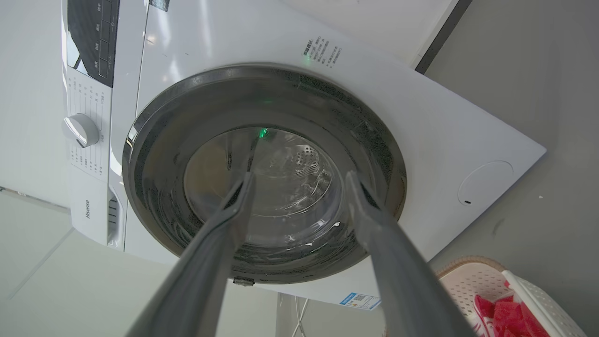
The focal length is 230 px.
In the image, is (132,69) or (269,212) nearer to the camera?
(132,69)

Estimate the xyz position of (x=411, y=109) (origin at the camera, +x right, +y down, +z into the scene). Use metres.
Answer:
(0.183, -0.091, 0.367)

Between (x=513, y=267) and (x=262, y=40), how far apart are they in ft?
2.00

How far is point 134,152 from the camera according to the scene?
0.37m

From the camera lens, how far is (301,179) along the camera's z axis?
49.0cm

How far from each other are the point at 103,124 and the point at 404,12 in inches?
38.13

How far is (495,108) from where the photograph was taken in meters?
0.58

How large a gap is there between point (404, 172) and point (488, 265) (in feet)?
0.67

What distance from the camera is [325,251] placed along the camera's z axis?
1.682ft

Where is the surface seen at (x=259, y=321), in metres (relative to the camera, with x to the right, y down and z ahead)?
(-0.223, 0.901, 1.330)

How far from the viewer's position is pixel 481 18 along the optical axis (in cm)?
71.2

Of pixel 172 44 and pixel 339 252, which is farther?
pixel 339 252

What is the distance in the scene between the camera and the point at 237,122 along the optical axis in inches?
13.85

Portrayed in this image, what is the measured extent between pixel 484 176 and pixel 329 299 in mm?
516

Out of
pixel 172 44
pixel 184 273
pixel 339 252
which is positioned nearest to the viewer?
pixel 184 273

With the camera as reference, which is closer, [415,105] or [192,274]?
[192,274]

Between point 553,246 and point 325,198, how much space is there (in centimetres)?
41.5

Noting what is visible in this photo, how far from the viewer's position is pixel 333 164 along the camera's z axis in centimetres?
41.3

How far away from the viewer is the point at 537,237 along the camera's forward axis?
410 mm

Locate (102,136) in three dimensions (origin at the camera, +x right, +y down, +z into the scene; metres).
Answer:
(-0.352, -0.055, 0.410)

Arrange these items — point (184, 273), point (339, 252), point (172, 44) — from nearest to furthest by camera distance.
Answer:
point (184, 273)
point (172, 44)
point (339, 252)

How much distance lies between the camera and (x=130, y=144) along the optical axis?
0.36 meters

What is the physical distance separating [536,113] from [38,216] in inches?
84.63
